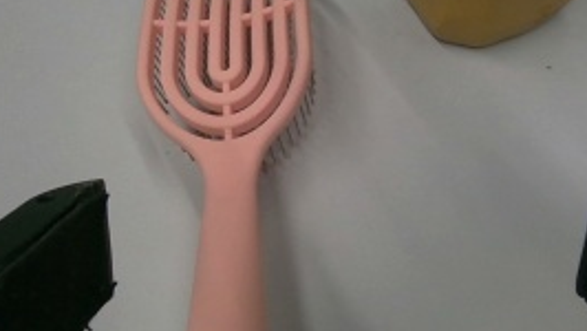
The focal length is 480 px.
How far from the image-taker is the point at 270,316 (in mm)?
181

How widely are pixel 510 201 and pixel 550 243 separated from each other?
0.84 inches

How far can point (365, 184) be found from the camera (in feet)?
0.665

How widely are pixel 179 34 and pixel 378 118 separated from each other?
0.094 meters

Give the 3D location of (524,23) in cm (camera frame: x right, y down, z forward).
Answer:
(10.6, -6.5, 21.7)

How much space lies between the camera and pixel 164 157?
21.5 cm

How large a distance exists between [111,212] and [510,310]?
16.3cm

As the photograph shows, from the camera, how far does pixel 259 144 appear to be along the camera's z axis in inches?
7.18

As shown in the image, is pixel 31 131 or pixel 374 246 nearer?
pixel 374 246

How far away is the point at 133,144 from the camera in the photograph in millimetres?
219

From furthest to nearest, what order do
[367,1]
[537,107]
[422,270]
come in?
1. [367,1]
2. [537,107]
3. [422,270]

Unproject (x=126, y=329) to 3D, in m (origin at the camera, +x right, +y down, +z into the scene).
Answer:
(-0.063, 0.062, 0.183)

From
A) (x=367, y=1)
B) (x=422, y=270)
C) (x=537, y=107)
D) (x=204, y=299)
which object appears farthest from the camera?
(x=367, y=1)

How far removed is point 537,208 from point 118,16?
224 millimetres

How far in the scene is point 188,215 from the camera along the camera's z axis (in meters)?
0.202

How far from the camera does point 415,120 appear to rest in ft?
0.704

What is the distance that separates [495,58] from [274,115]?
0.384 ft

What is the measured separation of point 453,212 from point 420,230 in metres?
0.016

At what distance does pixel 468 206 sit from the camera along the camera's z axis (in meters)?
0.195

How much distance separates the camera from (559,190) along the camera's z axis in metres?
0.195

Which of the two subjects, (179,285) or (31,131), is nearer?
(179,285)

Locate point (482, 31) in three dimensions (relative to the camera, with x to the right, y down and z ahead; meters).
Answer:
(0.086, -0.061, 0.218)

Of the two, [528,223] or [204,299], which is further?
[528,223]
